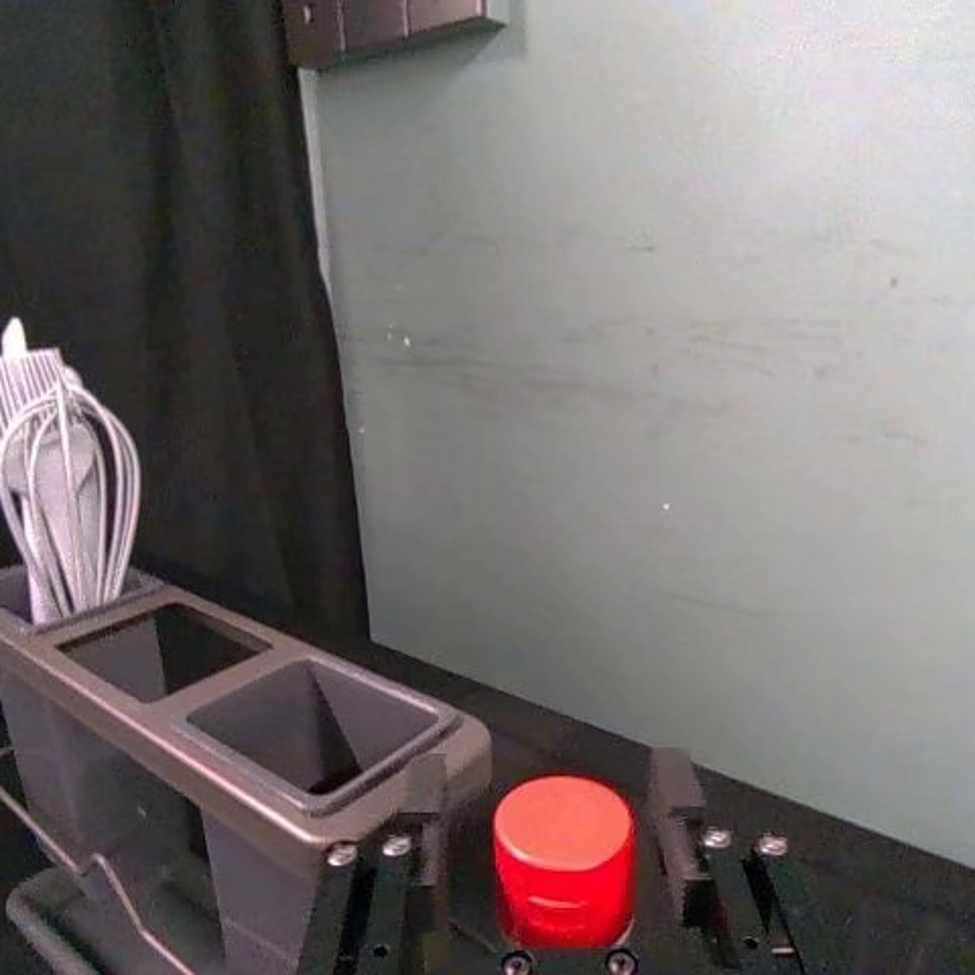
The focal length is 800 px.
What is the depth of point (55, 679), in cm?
24.7
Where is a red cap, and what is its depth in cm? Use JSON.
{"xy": [561, 831], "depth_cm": 14.3}
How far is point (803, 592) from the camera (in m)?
0.693
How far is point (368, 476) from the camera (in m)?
0.994
